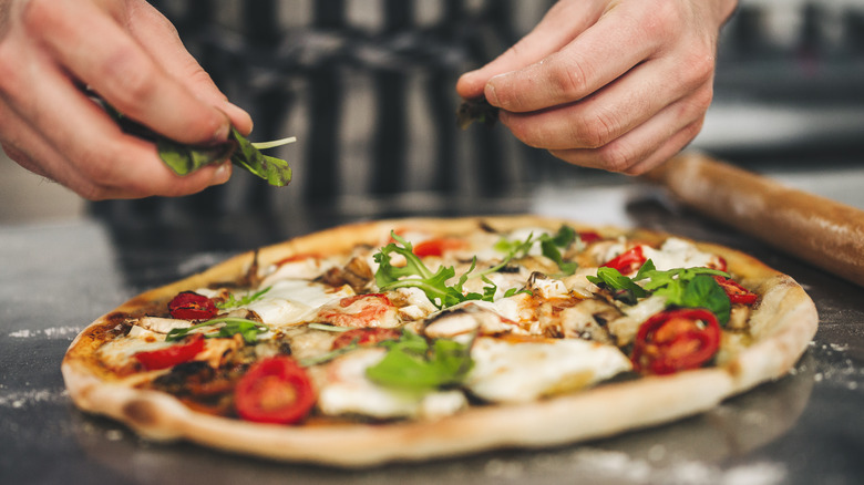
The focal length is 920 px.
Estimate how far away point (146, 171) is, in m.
0.35
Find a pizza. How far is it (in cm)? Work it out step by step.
Position in the image: (439, 338)
Endpoints: (62, 365), (815, 310)
Apparent size = sqrt((815 - 62)**2 + (365 - 310)**2) = 755 px
Real size ~ 31.6 cm
Distance = focal length * real size / apparent size = 920 * 31.6 / 755 = 38.5 cm
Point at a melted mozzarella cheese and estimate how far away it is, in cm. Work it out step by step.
Position in the image: (538, 367)
Endpoints: (468, 375), (629, 360)
Apparent size = sqrt((629 - 468)**2 + (375 - 360)**2) = 162 px
Real size ~ 6.2 cm
Distance = focal length * real size / apparent size = 920 * 6.2 / 162 = 35.2 cm
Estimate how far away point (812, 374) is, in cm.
36.9
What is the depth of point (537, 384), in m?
0.34
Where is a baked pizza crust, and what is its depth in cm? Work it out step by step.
Position in the image: (466, 426)
Endpoints: (73, 393), (804, 349)
Apparent size = sqrt((804 - 73)**2 + (393 - 349)**2) = 732 px
Real size ~ 26.1 cm
Distance = focal length * real size / apparent size = 920 * 26.1 / 732 = 32.8 cm
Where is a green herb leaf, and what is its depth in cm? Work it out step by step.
Position in the image: (211, 154)
Endpoints: (89, 92), (290, 172)
Apparent size = sqrt((290 - 89)**2 + (172 - 92)**2) = 216 px
Real size ~ 9.0 cm
Distance = focal length * real size / apparent size = 920 * 9.0 / 216 = 38.3 cm
